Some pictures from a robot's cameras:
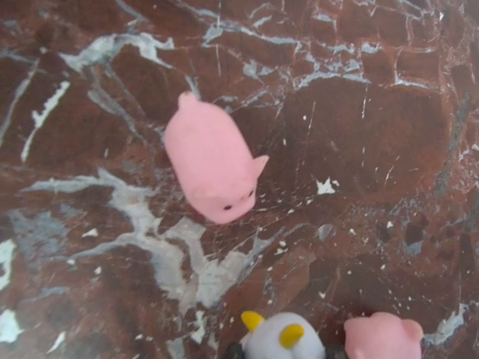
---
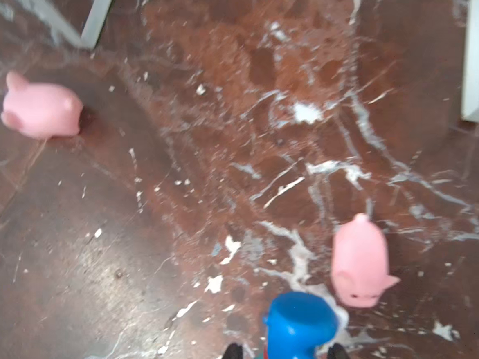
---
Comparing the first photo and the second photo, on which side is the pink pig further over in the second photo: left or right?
right
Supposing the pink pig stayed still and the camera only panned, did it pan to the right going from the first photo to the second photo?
no
